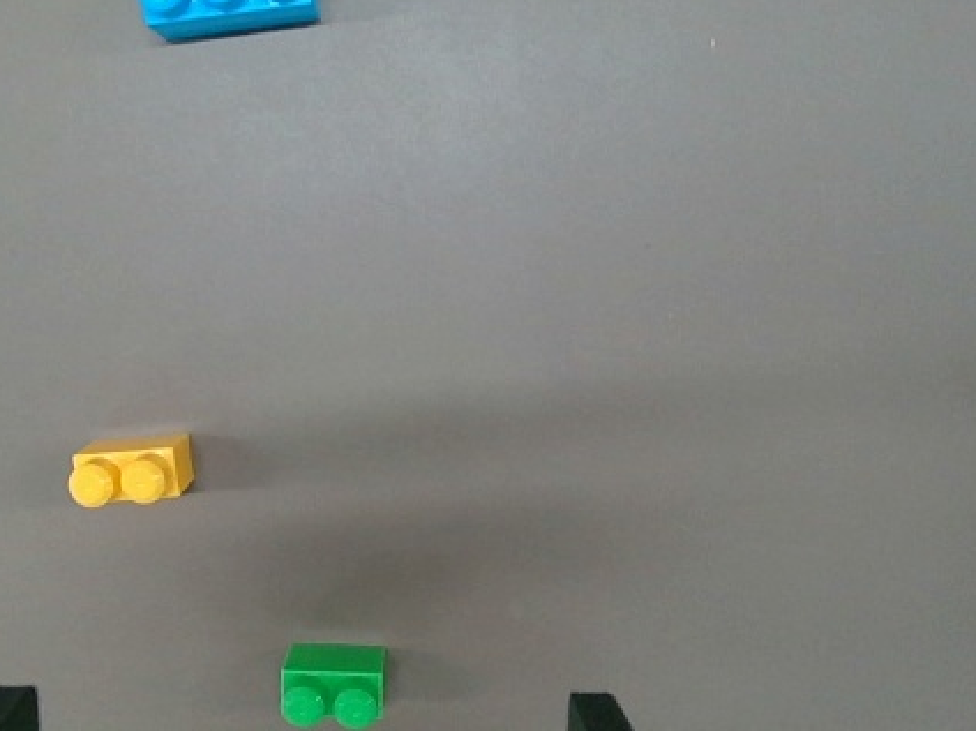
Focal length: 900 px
If the yellow block at x=144, y=471 were pushed straight away from the green brick at x=328, y=679, which way would it move from the camera's view, right or left?
Answer: left
With scissors working down from the picture's top, which of the green brick at x=328, y=679 or the yellow block at x=144, y=471 do they reach first?
Answer: the yellow block
If this image were a map with north pointing down, which of the green brick at x=328, y=679 or the yellow block at x=144, y=471 would lie further north?
Answer: the green brick
A sideways reach starts at the green brick at x=328, y=679 and ends at the yellow block at x=144, y=471. Which image direction is that, right or left?
Answer: left
